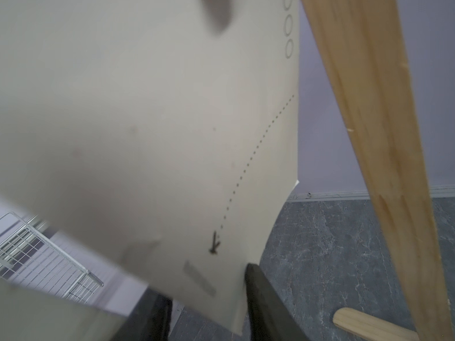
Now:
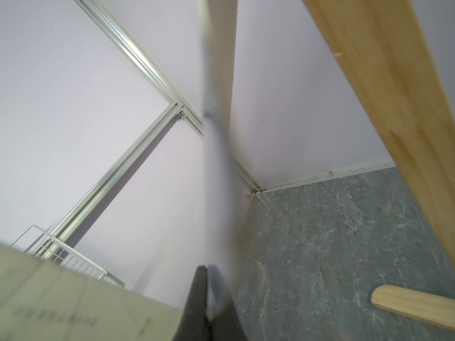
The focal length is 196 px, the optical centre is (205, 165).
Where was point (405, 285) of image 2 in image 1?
[362, 309]
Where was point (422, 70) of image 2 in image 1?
[414, 159]
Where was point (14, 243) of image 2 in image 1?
out of view
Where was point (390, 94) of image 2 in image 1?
[386, 169]
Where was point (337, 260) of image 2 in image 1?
[307, 279]
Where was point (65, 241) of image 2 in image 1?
[42, 231]
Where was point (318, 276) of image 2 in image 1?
[288, 291]
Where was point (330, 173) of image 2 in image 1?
[309, 194]
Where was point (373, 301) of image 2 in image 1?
[334, 320]
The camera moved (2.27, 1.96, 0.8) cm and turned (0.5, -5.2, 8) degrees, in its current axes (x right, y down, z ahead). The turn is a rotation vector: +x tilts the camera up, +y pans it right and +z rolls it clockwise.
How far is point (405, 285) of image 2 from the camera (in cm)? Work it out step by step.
Match in image 1: (362, 309)
Lens distortion: small, but non-square pixels can throw off triangulation
Estimated depth ≈ 27.5 cm
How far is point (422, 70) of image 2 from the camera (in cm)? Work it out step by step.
Match in image 1: (414, 159)
Lens distortion: small, but non-square pixels can throw off triangulation
Estimated depth ≈ 8.0 cm
